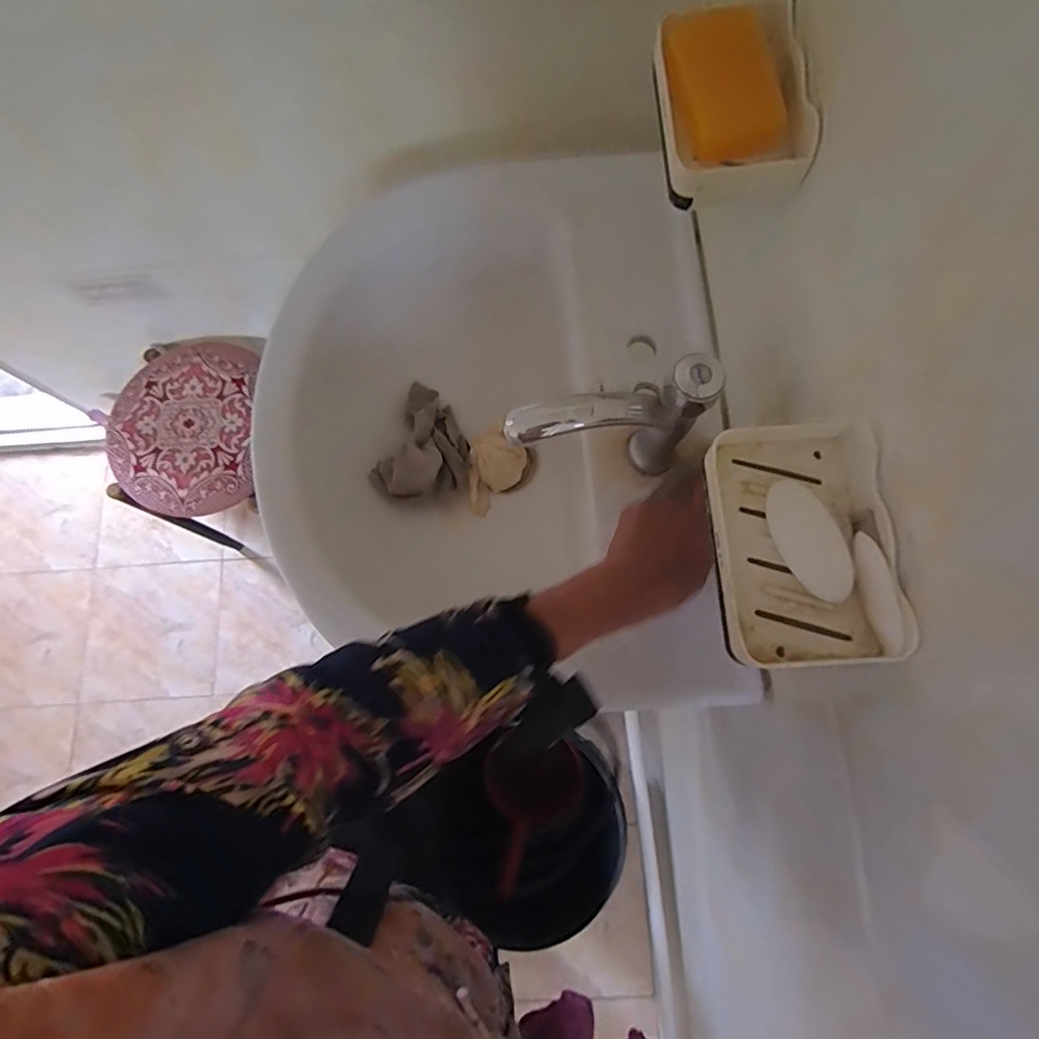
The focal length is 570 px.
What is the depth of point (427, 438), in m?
0.63
